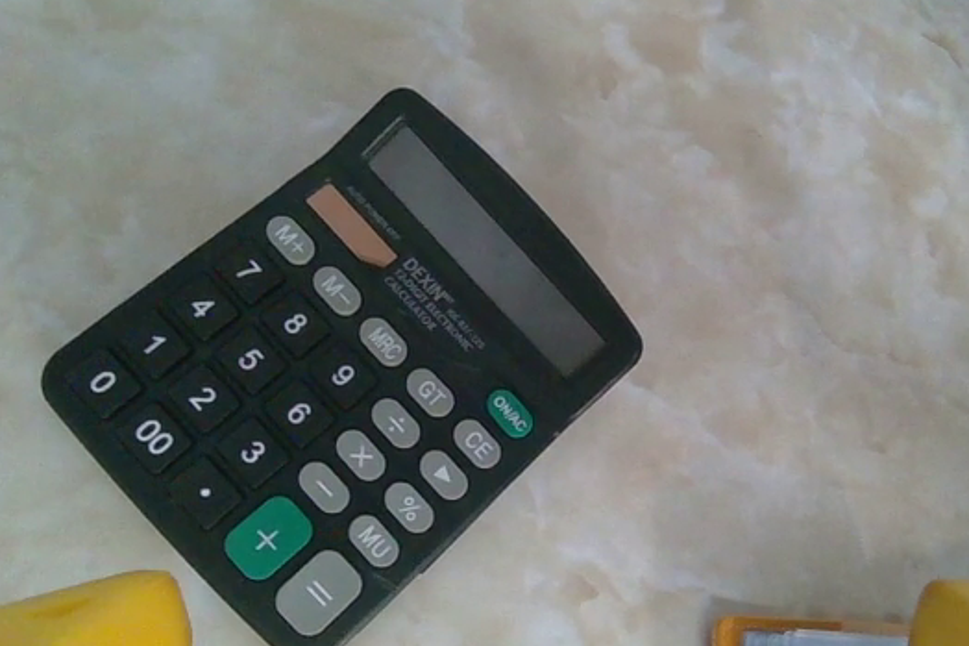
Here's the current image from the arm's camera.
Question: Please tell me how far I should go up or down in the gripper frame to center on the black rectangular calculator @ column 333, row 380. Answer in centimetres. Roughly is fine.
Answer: down 3 cm

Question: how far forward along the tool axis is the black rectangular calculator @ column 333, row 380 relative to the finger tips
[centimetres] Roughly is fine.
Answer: 12 cm

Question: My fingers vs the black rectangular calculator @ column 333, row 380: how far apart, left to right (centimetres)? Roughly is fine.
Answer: left 6 cm

